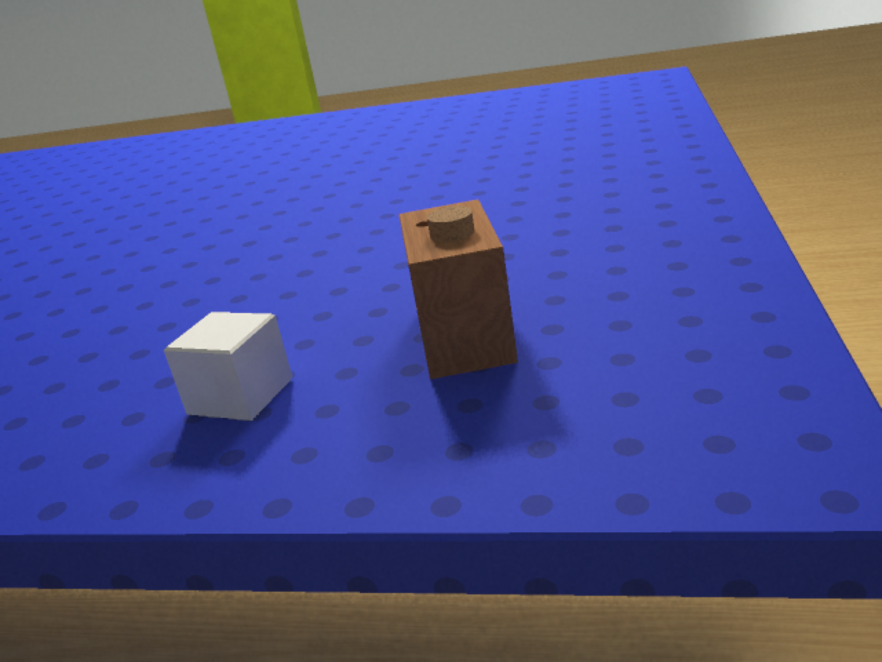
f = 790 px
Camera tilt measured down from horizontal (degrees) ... 27 degrees
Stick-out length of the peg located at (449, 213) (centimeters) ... 1 cm
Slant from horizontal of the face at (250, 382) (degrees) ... 90 degrees
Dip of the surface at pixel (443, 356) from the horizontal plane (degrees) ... 90 degrees
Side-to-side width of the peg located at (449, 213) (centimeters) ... 2 cm
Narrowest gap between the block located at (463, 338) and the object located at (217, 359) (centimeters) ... 7 cm
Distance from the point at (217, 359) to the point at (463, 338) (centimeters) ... 11 cm
